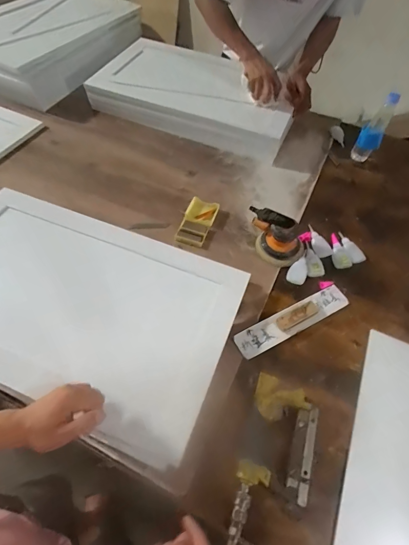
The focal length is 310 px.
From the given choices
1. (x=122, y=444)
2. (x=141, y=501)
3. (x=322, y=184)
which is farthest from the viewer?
(x=141, y=501)

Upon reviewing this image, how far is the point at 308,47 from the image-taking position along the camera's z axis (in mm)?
1161

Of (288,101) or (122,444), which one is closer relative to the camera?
(122,444)

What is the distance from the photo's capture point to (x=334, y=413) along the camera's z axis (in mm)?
571

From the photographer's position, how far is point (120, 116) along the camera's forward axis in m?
1.018

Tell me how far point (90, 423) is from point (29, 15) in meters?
1.521

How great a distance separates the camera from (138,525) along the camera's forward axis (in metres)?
1.198

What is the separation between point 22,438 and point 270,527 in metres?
0.395

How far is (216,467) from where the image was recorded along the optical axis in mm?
509

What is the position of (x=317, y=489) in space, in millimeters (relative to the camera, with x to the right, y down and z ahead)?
(180, 346, 495)

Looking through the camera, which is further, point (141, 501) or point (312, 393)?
point (141, 501)

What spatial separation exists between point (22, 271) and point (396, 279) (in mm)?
908

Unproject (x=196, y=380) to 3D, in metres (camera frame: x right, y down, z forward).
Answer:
(-0.014, 0.191, 0.552)

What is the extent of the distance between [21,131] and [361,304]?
1.090 m

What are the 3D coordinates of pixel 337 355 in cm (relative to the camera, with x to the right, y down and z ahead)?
(27.7, 17.3, 64.6)

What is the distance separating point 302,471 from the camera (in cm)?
49.7

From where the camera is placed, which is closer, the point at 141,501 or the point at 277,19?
the point at 277,19

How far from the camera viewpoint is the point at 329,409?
575 millimetres

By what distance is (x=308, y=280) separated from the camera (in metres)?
0.744

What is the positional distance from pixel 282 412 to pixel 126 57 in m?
1.379

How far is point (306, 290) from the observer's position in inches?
28.65

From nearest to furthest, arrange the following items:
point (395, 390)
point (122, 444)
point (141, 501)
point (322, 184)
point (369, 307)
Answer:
point (122, 444)
point (395, 390)
point (369, 307)
point (322, 184)
point (141, 501)

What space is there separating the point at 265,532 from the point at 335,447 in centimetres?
17.5
